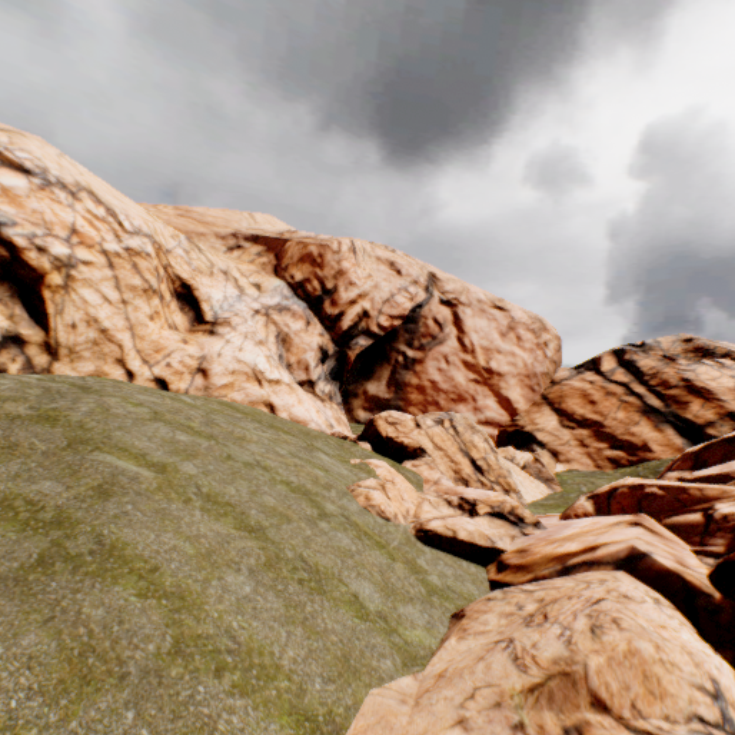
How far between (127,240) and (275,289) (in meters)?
11.7

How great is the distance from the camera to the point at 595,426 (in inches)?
1402

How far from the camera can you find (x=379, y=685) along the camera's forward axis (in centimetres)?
790

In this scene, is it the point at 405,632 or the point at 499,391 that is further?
the point at 499,391

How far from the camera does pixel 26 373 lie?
1785 cm

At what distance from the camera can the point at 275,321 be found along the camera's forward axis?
31.4 m

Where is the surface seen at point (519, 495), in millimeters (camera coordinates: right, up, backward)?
(8118, -6897, -24241)

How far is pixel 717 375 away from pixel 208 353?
122ft

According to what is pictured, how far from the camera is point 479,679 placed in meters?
7.25

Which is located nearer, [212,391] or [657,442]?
[212,391]

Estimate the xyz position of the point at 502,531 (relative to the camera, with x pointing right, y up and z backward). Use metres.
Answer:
(4.79, -5.85, -16.00)

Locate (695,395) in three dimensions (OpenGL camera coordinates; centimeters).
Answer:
(2421, -217, -3438)

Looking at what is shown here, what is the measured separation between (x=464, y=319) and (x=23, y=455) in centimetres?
3401

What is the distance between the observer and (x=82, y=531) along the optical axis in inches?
348

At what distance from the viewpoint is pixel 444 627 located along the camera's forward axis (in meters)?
10.4

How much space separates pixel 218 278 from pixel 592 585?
87.4 feet

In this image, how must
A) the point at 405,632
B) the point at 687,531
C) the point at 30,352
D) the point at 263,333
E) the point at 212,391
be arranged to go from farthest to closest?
1. the point at 263,333
2. the point at 212,391
3. the point at 30,352
4. the point at 687,531
5. the point at 405,632

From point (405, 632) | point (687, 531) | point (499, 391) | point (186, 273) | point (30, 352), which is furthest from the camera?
point (499, 391)

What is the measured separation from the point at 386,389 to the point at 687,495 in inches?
916

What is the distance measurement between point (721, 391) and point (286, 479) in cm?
3502

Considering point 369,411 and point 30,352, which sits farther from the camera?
point 369,411

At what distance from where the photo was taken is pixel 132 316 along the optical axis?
2189cm

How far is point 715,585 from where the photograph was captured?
11081 millimetres
